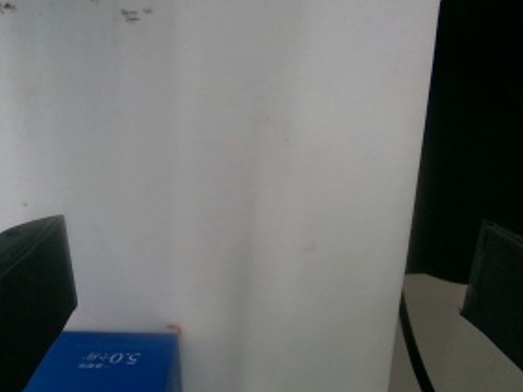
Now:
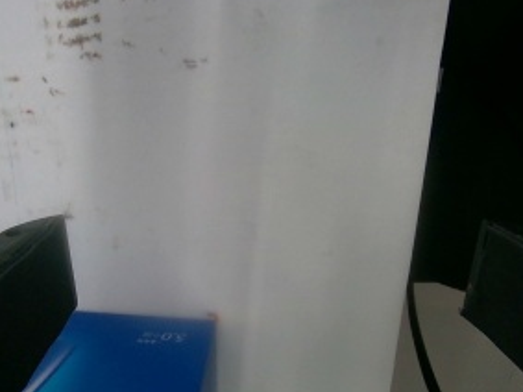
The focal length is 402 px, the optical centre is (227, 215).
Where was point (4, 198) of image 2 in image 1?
out of view
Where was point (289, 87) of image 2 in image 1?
[255, 43]
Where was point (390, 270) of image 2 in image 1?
[384, 265]
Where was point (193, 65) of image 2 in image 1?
[134, 17]
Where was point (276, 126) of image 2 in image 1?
[241, 93]
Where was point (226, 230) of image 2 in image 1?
[185, 224]
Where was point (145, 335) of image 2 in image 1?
[89, 358]
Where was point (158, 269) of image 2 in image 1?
[104, 274]
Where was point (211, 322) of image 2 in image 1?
[173, 336]
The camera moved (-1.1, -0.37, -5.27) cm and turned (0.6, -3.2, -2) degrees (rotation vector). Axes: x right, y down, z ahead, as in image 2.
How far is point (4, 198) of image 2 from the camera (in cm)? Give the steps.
Same point in image 1: out of view, so can't triangulate
Estimated depth ~ 30.3 cm
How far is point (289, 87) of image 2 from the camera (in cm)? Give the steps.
Same point in image 1: (255, 43)
Lens distortion: small
Without the rotation = (255, 43) rotated by (-0.6, 3.2, 2) degrees = (283, 48)
Shift in y = 48 - 87 = -39 px
Pixels from centre = 48 - 215 = -167 px
Depth = (focal length * move down - pixels from centre * move ahead) / shift = (402 * (-0.37) - (-167) * (-5.27)) / (-39) = (-148.74 - 880.09) / (-39) = -1028.83 / (-39) = 26.4 cm
